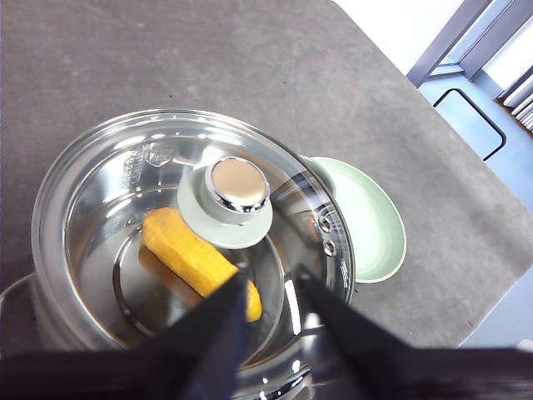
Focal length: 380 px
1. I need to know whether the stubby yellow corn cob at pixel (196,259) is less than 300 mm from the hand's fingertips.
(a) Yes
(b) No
(a) Yes
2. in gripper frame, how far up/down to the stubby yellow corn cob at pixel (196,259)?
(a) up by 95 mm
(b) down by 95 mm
(b) down by 95 mm
